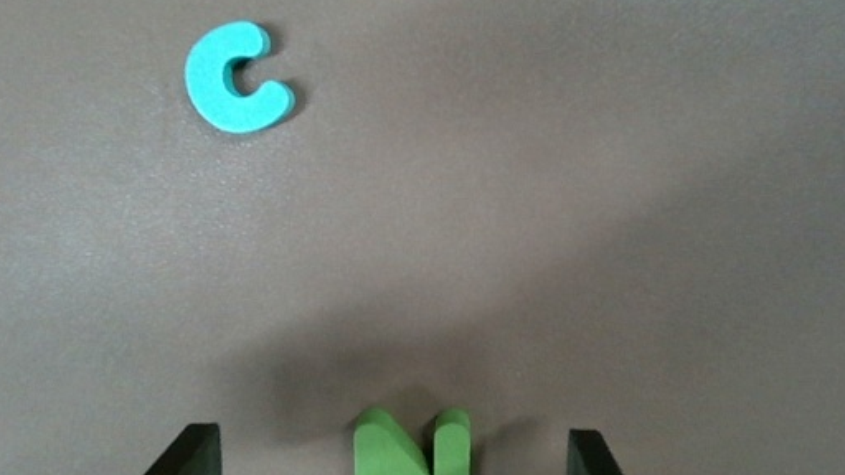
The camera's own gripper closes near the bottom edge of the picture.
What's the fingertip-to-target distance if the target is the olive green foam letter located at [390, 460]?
Close to 0.004 m.

